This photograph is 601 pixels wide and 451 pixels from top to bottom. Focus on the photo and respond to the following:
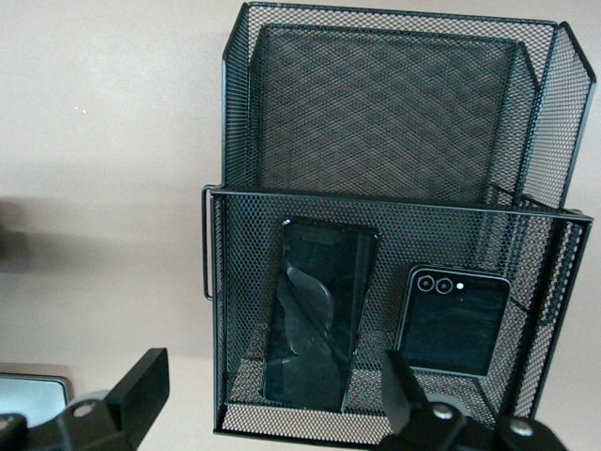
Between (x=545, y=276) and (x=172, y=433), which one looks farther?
(x=172, y=433)

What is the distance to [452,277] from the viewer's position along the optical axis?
0.833 ft

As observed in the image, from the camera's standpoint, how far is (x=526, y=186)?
0.987ft

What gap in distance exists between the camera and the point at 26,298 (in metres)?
0.442

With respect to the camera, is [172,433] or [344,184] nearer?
[344,184]

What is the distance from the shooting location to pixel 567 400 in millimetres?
439

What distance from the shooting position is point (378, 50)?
0.346 metres

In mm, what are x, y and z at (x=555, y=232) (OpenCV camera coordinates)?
(179, 4, 255)

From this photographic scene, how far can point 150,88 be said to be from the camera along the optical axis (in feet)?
1.207

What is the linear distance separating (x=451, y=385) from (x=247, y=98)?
1.096 ft

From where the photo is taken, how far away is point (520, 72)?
32.9 centimetres

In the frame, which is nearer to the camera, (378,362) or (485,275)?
(485,275)

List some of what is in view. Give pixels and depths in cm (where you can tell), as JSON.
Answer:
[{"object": "black mesh basket", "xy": [393, 206]}, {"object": "small squarish black phone", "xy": [454, 318], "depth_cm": 26.2}, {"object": "long black slab", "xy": [318, 324], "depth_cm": 27.8}]

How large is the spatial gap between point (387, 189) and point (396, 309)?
0.140 metres

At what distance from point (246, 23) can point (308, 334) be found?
25.0 centimetres

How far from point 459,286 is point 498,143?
7.19 inches

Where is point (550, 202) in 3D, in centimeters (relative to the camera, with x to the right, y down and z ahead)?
(18.2, -1.8, 26.5)

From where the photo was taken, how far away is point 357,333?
0.911ft
